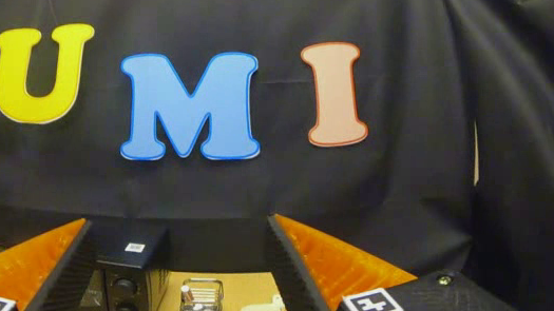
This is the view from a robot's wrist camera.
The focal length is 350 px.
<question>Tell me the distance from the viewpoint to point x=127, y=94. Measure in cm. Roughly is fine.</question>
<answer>77cm</answer>
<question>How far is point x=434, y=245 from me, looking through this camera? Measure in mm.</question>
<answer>888mm</answer>
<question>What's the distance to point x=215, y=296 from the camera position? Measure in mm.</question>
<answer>568mm</answer>
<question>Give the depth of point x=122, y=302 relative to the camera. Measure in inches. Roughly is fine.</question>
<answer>18in</answer>
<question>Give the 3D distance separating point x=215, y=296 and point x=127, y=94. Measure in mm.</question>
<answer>581mm</answer>
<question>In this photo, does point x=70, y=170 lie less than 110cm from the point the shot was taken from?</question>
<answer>yep</answer>
